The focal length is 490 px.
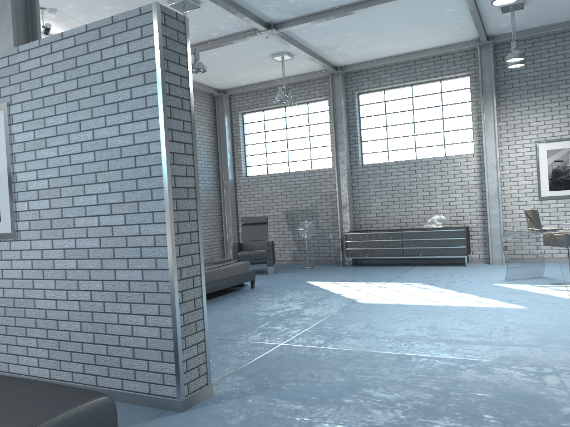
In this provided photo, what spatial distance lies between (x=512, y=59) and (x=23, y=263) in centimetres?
682

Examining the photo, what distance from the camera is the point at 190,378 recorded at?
10.1 ft

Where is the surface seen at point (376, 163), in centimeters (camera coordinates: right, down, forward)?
(186, -102, 1003)

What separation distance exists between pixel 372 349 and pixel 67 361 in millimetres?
2321

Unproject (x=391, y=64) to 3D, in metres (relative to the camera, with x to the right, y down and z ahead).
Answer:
(2.09, -2.92, 9.67)

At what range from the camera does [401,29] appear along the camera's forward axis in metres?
7.99

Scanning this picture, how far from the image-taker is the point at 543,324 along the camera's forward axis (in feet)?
14.8

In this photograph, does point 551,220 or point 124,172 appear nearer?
point 124,172

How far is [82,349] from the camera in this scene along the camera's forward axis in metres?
3.39

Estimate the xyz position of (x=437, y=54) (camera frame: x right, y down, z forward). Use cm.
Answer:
(280, -293, 907)

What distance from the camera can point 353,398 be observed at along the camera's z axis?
3045 mm

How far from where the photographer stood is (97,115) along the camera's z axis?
3252 mm

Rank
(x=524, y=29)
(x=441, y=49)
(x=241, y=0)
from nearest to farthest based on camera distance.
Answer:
(x=241, y=0), (x=524, y=29), (x=441, y=49)

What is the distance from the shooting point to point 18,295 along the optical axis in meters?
3.69

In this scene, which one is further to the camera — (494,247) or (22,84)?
(494,247)

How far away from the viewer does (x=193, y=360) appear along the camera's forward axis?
3131mm

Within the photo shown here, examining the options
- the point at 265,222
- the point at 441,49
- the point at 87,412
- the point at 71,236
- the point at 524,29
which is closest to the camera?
the point at 87,412

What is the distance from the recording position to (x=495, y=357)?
144 inches

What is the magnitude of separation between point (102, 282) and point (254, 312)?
9.13 ft

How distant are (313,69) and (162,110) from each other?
24.5 feet

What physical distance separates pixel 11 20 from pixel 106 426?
9.81 feet

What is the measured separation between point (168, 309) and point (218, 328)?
7.16ft

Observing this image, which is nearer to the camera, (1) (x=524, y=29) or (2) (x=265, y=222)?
(1) (x=524, y=29)
